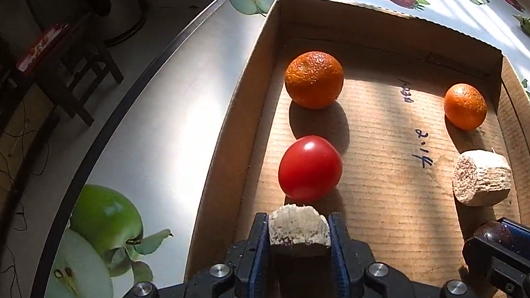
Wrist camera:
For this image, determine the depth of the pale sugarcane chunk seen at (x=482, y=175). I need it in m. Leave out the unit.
0.115

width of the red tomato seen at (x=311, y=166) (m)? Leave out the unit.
0.031

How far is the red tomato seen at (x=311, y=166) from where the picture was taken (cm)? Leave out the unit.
11.5

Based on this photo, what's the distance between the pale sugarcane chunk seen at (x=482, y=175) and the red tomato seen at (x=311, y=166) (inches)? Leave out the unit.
3.7

